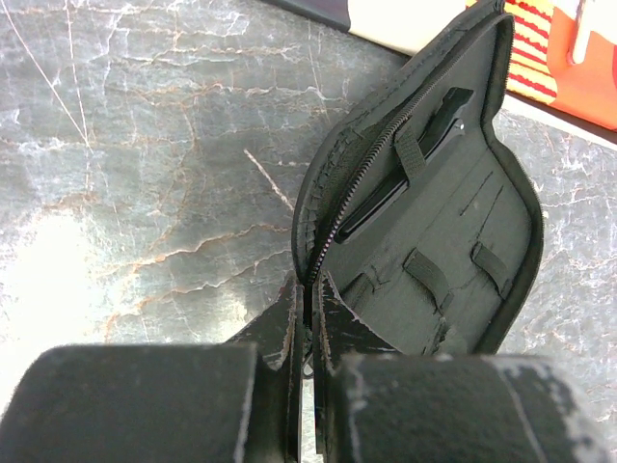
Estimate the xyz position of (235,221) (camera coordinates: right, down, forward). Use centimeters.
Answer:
(-4.2, -0.6, 20.4)

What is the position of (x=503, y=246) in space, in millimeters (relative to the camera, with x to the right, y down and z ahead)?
(132, 9, 262)

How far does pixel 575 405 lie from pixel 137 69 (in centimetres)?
20.7

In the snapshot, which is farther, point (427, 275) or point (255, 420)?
point (427, 275)

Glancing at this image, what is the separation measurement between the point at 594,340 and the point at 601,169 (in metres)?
0.16

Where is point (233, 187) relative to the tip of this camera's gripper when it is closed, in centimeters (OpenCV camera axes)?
(-4.1, -4.3, 5.4)

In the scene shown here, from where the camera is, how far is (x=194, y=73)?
0.19 m

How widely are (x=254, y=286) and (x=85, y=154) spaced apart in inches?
4.14

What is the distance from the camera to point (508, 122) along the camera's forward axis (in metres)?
0.29

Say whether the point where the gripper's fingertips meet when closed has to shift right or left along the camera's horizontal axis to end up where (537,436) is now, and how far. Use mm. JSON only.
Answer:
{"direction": "right", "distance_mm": 19}

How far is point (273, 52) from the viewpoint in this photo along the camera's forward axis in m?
0.21

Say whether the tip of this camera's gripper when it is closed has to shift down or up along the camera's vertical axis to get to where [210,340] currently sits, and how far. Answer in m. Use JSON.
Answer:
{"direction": "down", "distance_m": 0.038}

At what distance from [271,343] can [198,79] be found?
0.16 meters

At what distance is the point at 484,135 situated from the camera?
0.25 metres

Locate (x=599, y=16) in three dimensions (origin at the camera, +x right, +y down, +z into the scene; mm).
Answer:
(251, -190, 330)

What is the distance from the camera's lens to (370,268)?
0.20m

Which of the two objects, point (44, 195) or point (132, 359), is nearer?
point (132, 359)

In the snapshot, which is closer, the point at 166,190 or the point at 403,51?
the point at 166,190

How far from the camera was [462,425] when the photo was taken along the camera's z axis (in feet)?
0.10

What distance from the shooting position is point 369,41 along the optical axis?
236 mm

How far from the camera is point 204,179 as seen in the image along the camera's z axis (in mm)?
197

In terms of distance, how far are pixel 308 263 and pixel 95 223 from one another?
11.1 centimetres

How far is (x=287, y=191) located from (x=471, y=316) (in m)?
0.15

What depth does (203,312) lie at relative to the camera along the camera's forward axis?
0.20 m

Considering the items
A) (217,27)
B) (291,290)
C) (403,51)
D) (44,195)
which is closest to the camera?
(291,290)

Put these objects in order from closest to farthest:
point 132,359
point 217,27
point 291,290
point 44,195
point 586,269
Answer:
point 132,359 → point 291,290 → point 44,195 → point 217,27 → point 586,269

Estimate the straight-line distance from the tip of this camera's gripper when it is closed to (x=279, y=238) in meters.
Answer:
0.07
